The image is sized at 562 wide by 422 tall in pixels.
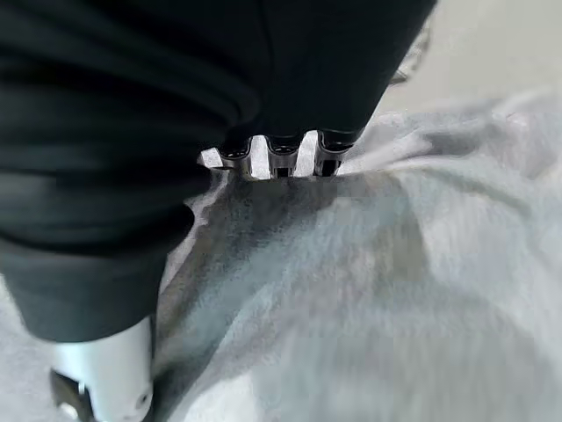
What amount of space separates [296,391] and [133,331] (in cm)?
4.9

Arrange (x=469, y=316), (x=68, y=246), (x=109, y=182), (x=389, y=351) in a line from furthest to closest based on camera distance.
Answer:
(x=469, y=316)
(x=389, y=351)
(x=68, y=246)
(x=109, y=182)

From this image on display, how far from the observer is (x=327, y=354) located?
0.273ft

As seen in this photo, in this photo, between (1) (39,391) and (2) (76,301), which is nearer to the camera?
(2) (76,301)

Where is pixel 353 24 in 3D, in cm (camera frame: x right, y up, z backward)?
(1.4, 3.2, -4.5)

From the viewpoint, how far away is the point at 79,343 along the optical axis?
0.07m

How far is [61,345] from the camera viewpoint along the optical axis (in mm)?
72

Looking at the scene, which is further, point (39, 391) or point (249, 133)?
point (39, 391)

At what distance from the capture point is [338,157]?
120 mm

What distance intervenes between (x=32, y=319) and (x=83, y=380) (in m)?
0.02

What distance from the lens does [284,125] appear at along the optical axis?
0.244 feet

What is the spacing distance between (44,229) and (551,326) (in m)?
0.14

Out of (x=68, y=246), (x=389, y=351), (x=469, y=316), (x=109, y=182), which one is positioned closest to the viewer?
(x=109, y=182)

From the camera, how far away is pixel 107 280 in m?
0.05

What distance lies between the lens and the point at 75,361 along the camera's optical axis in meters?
0.08

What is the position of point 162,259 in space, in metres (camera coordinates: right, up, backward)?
(-0.023, -0.008, -0.060)

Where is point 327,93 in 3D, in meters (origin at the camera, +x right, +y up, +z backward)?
(0.014, 0.030, -0.064)

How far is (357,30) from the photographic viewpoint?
45mm

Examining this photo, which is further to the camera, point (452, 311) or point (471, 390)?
point (452, 311)

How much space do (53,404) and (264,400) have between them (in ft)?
0.29

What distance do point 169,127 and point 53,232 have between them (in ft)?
0.14

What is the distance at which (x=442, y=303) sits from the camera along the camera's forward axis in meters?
0.12

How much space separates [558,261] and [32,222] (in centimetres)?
16.8
